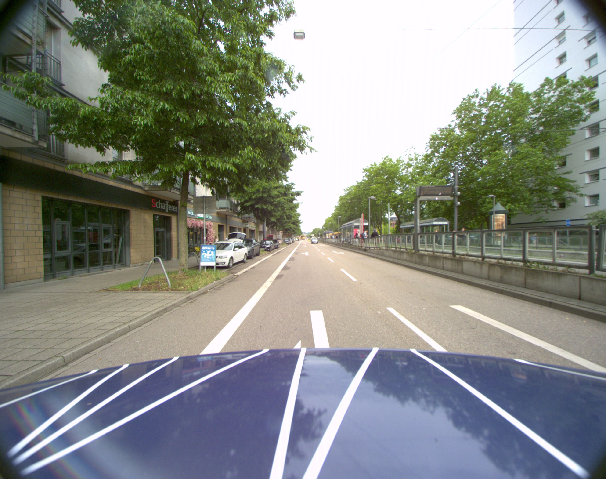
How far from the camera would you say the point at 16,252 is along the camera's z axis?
6.63 m

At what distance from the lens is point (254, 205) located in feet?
76.9

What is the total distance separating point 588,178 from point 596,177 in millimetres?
701

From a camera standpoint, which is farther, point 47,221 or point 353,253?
point 353,253

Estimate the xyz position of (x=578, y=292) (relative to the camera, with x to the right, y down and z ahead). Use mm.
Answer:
(5268, 965, 4081)

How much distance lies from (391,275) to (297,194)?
55.4 ft

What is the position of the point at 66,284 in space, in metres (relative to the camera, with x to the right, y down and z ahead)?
(-8.50, 1.52, 7.61)

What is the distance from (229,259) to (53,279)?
20.9ft

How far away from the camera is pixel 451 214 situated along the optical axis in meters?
39.9

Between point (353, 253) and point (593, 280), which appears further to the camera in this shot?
point (353, 253)

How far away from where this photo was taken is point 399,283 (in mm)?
7391

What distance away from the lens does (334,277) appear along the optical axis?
354 inches

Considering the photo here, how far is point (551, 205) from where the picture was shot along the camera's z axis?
29641 millimetres

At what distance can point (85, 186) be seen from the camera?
861 centimetres

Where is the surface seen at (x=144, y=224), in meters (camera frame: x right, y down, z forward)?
(-8.95, -0.98, 11.94)

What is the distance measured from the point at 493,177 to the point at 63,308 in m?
36.7

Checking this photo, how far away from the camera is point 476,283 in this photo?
6.39 m

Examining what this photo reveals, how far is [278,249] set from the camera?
32.6m

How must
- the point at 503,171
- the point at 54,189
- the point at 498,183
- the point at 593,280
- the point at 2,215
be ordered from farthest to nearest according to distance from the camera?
the point at 498,183, the point at 503,171, the point at 54,189, the point at 2,215, the point at 593,280

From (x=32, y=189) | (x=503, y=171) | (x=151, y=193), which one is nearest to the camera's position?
(x=32, y=189)

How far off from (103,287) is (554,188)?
47718 millimetres

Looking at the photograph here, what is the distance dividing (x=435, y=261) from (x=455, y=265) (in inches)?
44.8

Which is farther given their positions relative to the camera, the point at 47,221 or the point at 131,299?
the point at 47,221
